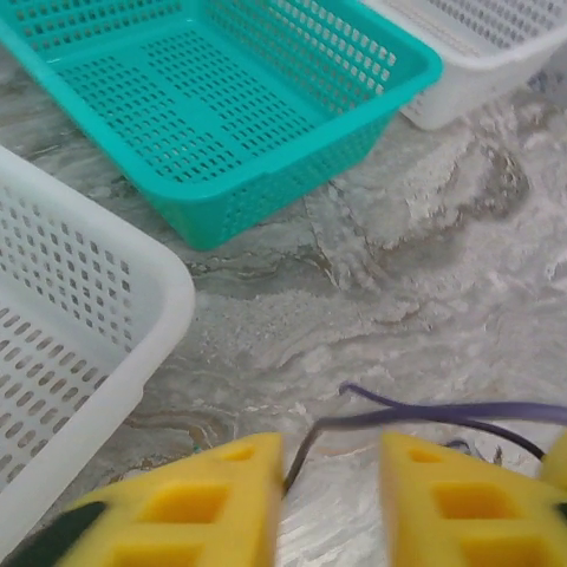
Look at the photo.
> Starting from the middle of the photo, should the arm slide left or right to touch the white basket at (65, 306)?
left
> Seen through the front of a slide of this image, which side holds the white basket at (65, 306), left or right?
left
